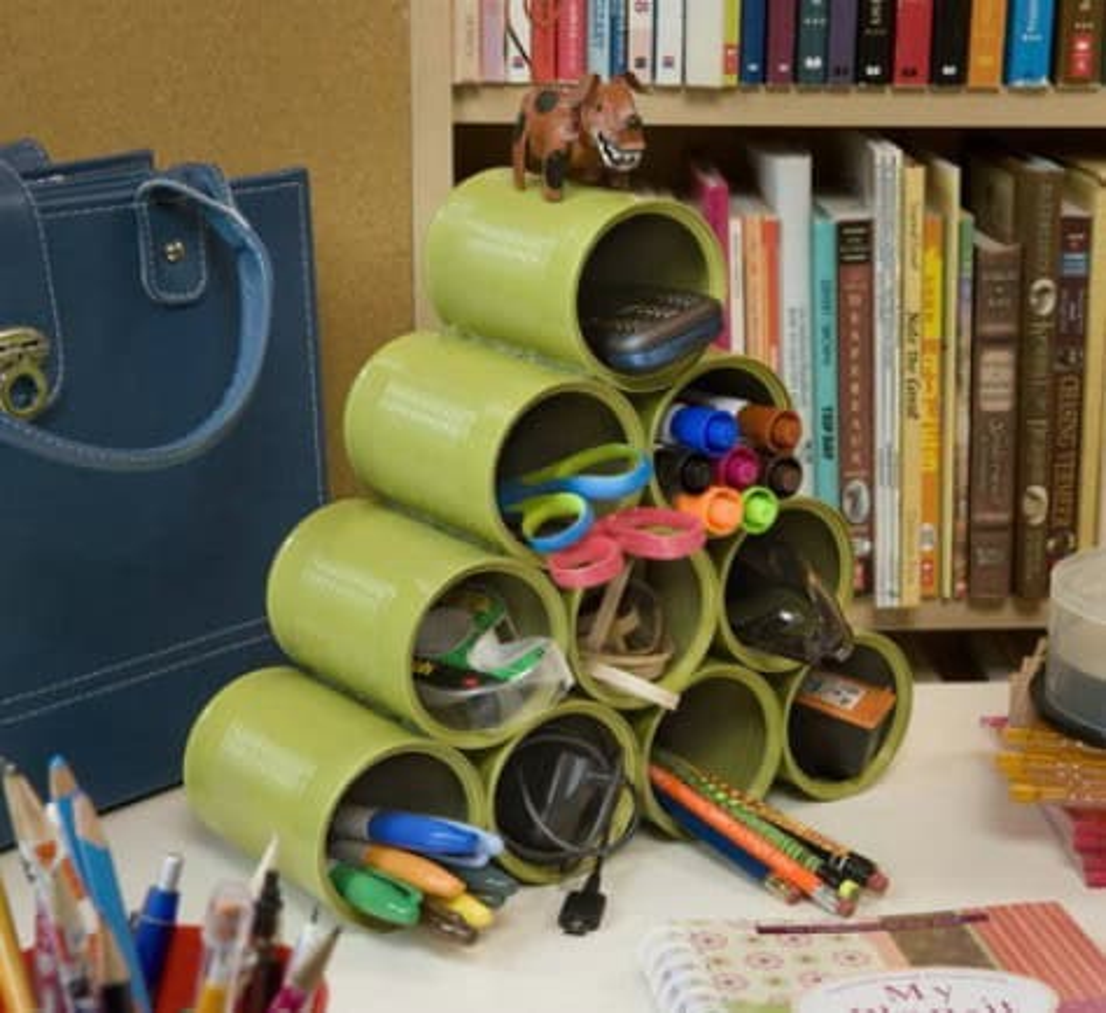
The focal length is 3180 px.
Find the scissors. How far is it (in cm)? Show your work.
Position in the image: (626, 542)
Edge pixels: (549, 570), (701, 521)
Size in the image = sqrt((701 - 549)^2 + (570 - 521)^2) = 160 px
Real size ≈ 6.5 cm
Depth = focal length * real size / size in the image = 3180 * 6.5 / 160 = 129.2 cm
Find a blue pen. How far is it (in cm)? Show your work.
Position in the image: (416, 834)
Edge pixels: (334, 818), (500, 848)
Size in the image = sqrt((500 - 334)^2 + (848 - 818)^2) = 169 px
Real size ≈ 6.7 cm
Depth = focal length * real size / size in the image = 3180 * 6.7 / 169 = 126.1 cm
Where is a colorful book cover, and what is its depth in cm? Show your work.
Position in the image: (908, 381)
Edge pixels: (908, 605), (913, 162)
Size in the image = sqrt((913 - 908)^2 + (605 - 162)^2) = 443 px
Real size ≈ 23.7 cm
Depth = focal length * real size / size in the image = 3180 * 23.7 / 443 = 170.1 cm
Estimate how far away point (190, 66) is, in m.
1.629
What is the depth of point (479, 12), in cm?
162.4
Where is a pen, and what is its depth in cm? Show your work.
Position in the image: (157, 920)
Edge pixels: (150, 993), (171, 855)
Size in the image = sqrt((171 - 150)^2 + (993 - 855)^2) = 140 px
Real size ≈ 4.6 cm
Depth = focal length * real size / size in the image = 3180 * 4.6 / 140 = 104.5 cm
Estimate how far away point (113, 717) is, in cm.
138.0
